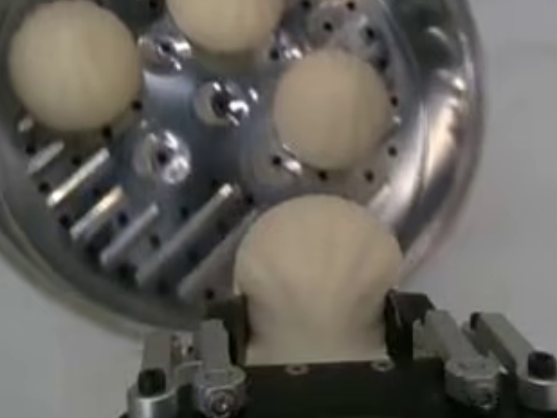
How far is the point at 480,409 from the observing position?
0.478 ft

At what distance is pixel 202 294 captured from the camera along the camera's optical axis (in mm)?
363

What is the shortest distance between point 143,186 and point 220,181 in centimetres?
4.8

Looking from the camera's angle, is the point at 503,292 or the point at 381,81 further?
the point at 503,292

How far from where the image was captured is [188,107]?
15.03 inches

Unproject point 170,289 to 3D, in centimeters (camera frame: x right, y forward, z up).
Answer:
(-6.4, 36.0, -4.7)

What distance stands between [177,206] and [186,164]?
2.7 centimetres

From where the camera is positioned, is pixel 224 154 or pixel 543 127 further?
pixel 543 127

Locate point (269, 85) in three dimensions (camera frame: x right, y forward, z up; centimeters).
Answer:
(-0.6, 39.1, 8.2)

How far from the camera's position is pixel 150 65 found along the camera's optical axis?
383mm

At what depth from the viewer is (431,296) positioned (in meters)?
0.551

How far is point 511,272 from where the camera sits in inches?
22.43

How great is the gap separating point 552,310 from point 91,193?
17.50 inches

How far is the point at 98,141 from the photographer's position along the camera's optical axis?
36.7 cm

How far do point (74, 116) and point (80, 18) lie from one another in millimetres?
55

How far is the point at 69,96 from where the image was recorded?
1.100 ft

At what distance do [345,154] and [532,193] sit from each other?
319mm

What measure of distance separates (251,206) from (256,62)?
0.319ft

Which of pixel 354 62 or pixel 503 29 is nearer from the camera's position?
pixel 354 62

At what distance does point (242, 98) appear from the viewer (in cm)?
38.8

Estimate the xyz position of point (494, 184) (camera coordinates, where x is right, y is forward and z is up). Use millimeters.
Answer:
(214, 582, 24)
